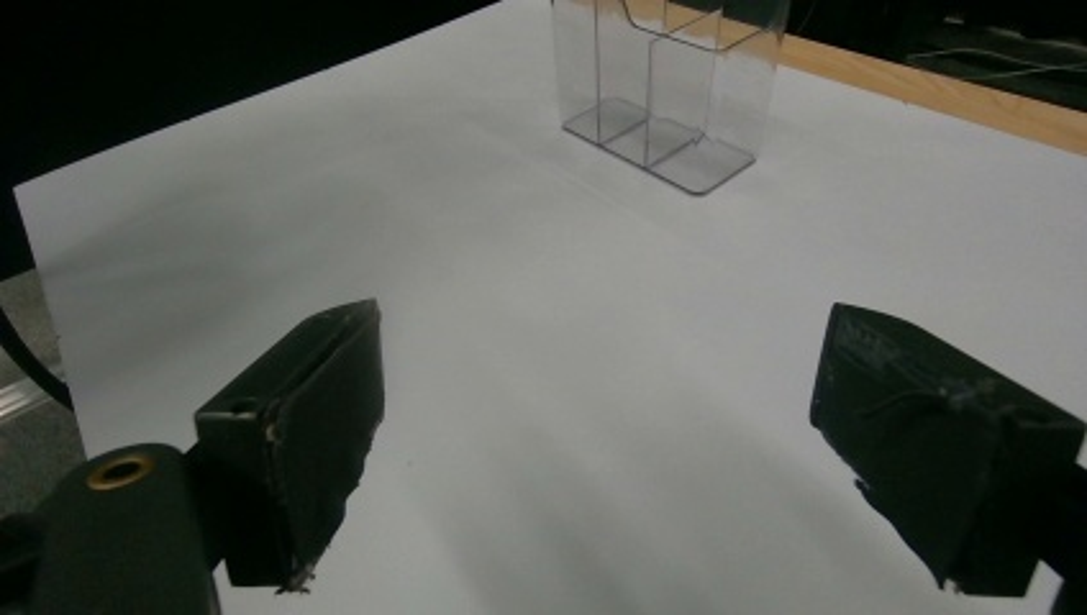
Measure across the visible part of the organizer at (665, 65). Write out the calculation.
True size ≈ 13.2 cm
Edge pixels: (560, 97), (767, 97)
Apparent size = 767 - 560 = 207 px
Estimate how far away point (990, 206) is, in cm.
29.8
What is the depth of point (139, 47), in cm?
59.3
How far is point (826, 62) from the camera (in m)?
0.471
